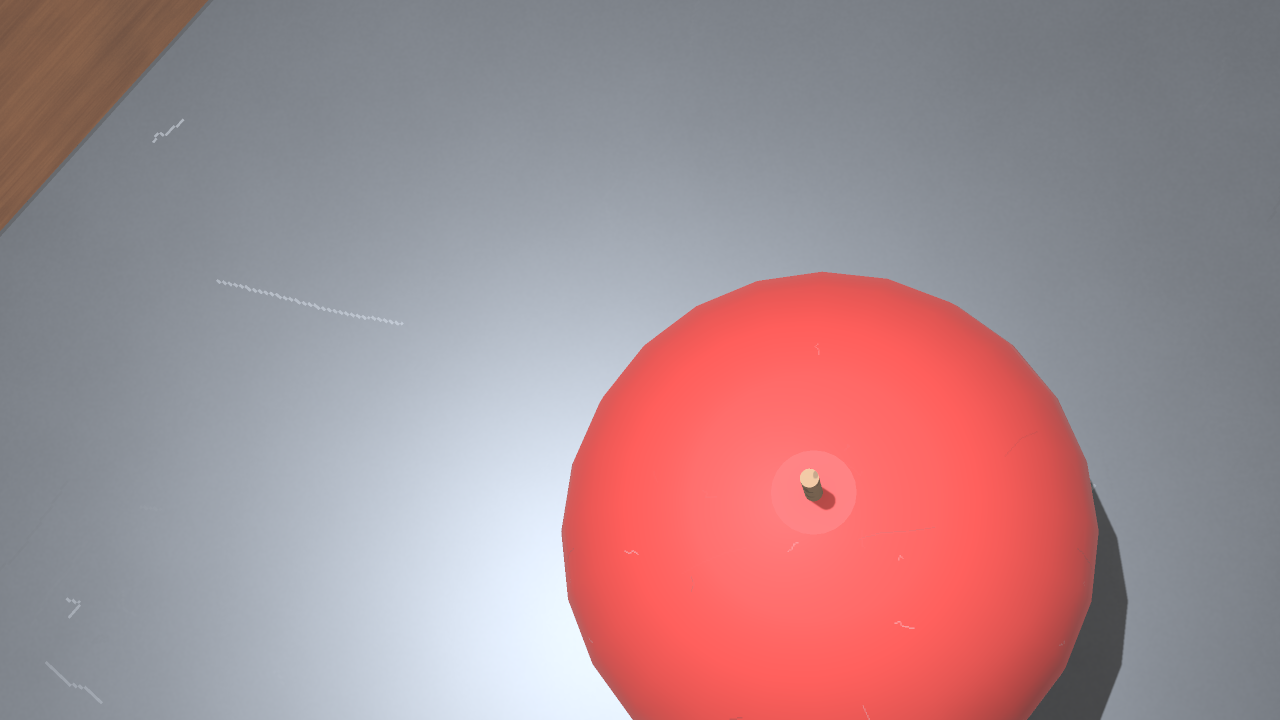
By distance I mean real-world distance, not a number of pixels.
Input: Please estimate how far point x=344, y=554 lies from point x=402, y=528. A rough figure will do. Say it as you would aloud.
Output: one centimetre
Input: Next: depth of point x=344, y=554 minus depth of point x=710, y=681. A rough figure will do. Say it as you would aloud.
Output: eight centimetres
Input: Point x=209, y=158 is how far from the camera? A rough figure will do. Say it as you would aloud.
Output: thirty-nine centimetres
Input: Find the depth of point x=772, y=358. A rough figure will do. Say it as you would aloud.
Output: twenty-nine centimetres
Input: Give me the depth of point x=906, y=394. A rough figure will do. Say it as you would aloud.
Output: twenty-nine centimetres
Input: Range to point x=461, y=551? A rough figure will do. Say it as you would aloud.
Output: thirty-six centimetres
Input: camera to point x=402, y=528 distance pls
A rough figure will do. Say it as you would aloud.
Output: thirty-six centimetres
